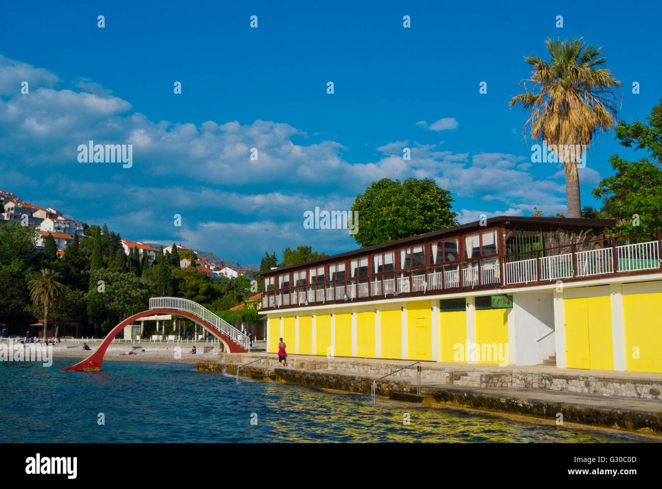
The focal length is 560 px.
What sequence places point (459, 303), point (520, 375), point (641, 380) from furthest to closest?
point (459, 303) → point (520, 375) → point (641, 380)

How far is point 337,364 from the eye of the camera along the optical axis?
31.3m

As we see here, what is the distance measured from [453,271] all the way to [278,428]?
43.6ft

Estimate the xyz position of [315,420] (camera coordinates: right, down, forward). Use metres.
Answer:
(-0.54, 6.08, 19.47)

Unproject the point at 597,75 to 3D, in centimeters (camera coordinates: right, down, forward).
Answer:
(1662, -1052, 3522)

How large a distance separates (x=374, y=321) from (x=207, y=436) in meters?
18.7

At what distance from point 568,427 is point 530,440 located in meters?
2.06

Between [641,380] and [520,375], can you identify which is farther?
[520,375]

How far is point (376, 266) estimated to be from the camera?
113 ft

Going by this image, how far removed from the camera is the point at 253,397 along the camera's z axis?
88.5ft

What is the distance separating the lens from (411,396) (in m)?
22.3

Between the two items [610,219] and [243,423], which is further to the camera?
[610,219]

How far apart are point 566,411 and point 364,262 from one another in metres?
20.4

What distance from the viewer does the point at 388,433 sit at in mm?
16750

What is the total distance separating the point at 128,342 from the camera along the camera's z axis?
67875mm

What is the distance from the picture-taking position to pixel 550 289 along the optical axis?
77.0ft

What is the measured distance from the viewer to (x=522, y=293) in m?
25.1

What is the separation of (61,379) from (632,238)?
36.0 m

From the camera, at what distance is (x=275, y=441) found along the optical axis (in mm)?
16094

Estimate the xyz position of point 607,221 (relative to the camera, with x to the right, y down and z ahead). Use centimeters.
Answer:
(1363, -114, 2788)

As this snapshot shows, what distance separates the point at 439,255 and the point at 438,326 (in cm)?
370

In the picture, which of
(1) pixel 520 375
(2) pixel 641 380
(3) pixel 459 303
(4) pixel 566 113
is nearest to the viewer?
(2) pixel 641 380

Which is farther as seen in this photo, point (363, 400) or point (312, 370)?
point (312, 370)
